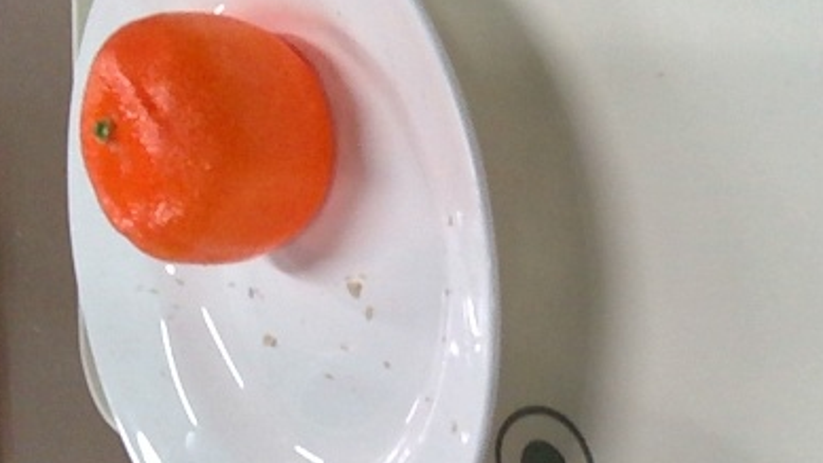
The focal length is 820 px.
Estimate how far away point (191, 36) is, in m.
0.210
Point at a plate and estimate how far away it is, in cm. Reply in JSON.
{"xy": [299, 392], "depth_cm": 27.4}
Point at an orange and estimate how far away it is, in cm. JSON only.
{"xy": [204, 113], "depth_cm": 20.8}
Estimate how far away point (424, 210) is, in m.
0.222
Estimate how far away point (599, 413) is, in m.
0.204
